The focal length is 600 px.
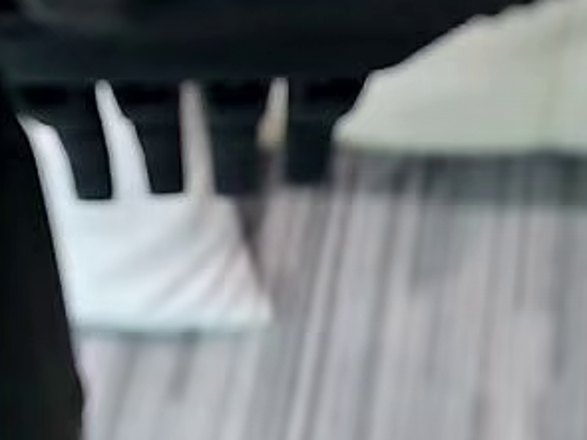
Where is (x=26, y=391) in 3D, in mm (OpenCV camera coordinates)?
(-40, 26, 88)

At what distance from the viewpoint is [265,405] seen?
62.4 centimetres

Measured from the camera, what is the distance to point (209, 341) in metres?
0.668

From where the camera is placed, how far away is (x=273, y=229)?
68.5cm

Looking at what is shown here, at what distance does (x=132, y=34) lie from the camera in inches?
2.64

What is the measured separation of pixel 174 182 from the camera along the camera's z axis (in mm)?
133

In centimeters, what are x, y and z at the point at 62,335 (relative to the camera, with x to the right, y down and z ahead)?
(-3.8, 1.9, 9.7)

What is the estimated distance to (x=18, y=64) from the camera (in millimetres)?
71

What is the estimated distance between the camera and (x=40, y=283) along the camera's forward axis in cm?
9.0

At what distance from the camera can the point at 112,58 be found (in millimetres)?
72

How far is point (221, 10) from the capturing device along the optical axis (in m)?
0.064

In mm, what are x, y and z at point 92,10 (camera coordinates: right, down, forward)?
(-22, -23, 62)

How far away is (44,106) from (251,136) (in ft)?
0.139
